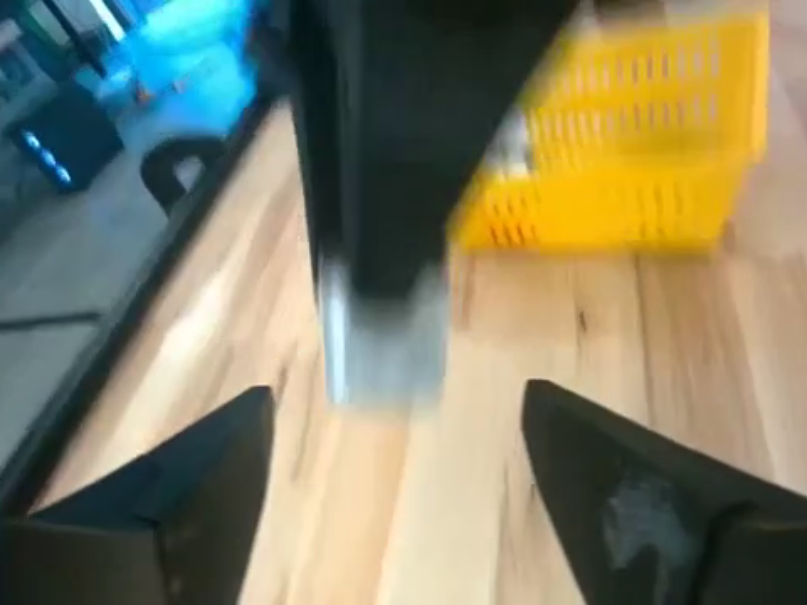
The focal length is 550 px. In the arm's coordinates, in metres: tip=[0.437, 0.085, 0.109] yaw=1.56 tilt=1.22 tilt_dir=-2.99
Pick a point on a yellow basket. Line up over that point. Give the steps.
Yellow basket: at (648, 108)
Going straight down, the gripper lands at: (530, 601)
Offset right in the image ≈ 0.125 m
Offset up in the image ≈ 0.221 m
Image right, in the arm's axes = (cos(yaw), sin(yaw)) = (cos(1.56), sin(1.56)) = (0.011, 1.000)
Image up, in the arm's axes = (-sin(yaw), cos(yaw)) = (-1.000, 0.011)
Move = offset right × image right + offset up × image up = 0.125 × (0.011, 1.000) + 0.221 × (-1.000, 0.011) = (-0.220, 0.127) m
New position = tip + move = (0.437, 0.085) + (-0.220, 0.127) = (0.217, 0.212) m
Distance to move = √((-0.220)² + 0.127²) = 0.254 m
Lined up before moving (within 0.02 m)? 0.254 ≥ 0.02, so no
